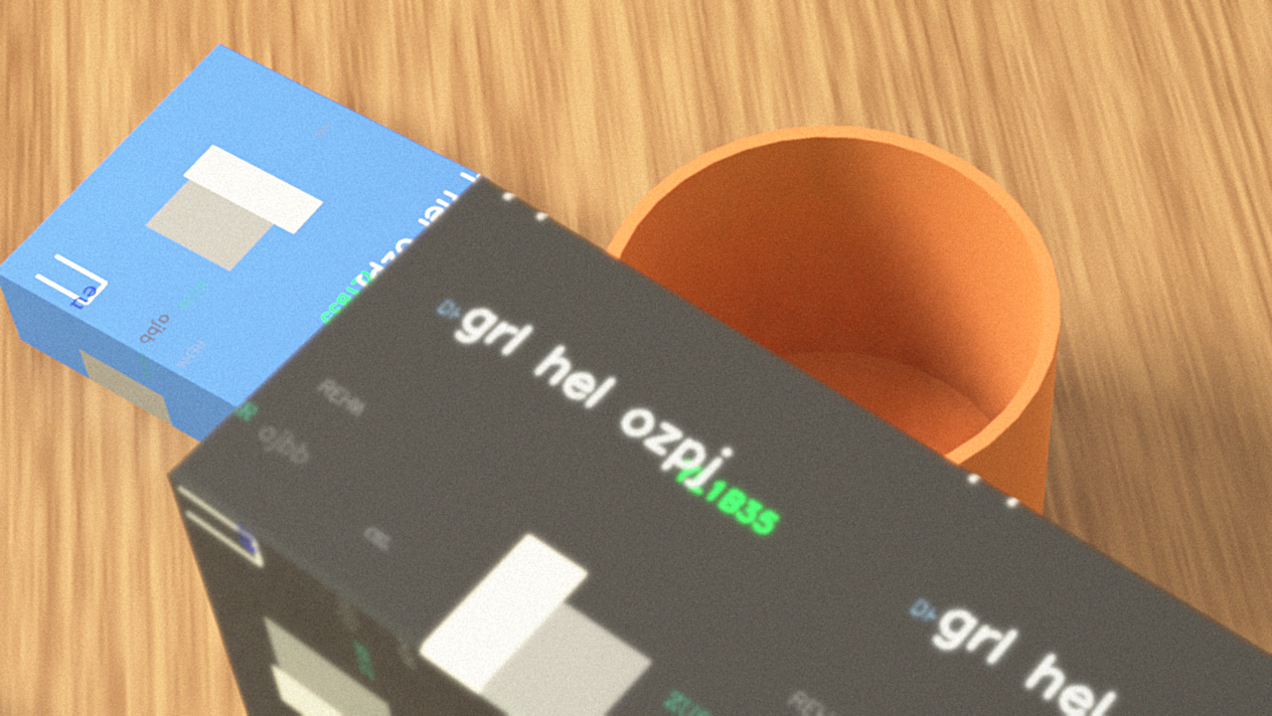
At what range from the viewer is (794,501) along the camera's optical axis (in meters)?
0.307

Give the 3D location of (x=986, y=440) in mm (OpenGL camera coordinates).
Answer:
(66, -16, -563)

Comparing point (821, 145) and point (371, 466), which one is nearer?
point (371, 466)

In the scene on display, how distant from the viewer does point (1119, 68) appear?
2.360ft

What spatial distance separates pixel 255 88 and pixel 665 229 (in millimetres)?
132

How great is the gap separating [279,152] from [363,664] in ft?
1.250

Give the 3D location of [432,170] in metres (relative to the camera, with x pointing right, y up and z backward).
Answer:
(-0.046, 0.043, -0.677)

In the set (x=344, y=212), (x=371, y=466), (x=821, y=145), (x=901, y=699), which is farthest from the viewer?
(x=344, y=212)

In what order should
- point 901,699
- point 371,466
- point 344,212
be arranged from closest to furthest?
point 901,699, point 371,466, point 344,212

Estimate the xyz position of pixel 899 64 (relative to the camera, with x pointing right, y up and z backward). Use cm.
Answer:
(6.4, 7.1, -72.4)

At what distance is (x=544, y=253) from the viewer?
1.076 ft

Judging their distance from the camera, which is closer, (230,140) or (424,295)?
(424,295)

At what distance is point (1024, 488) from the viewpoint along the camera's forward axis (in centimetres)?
59.3

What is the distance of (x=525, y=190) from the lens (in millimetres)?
708

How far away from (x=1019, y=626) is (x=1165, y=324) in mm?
387

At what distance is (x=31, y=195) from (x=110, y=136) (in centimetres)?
2.5

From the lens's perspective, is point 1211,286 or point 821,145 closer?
point 821,145

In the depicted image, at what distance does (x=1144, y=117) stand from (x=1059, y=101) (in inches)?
0.80

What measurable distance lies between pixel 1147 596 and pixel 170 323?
39.1 centimetres

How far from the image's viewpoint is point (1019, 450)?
57.7 centimetres

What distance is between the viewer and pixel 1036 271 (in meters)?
0.589

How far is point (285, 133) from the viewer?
2.252ft

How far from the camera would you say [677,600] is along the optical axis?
0.301 metres
